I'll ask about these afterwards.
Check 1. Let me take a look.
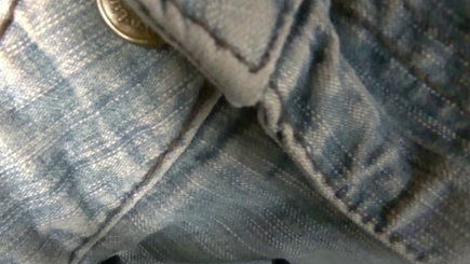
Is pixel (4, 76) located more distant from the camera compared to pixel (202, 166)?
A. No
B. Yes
A.
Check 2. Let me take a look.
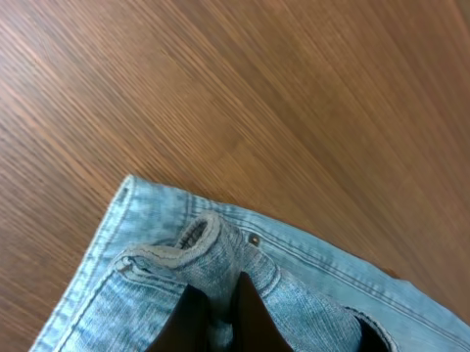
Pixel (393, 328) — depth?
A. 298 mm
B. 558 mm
A.
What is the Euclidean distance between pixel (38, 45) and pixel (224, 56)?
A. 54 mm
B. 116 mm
B.
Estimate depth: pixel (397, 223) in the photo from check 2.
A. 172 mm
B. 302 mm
B.
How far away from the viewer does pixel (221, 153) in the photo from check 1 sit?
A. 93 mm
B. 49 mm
A.
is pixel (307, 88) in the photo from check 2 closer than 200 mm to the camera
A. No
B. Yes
A.
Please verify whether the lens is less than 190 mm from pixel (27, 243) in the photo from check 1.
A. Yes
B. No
A.
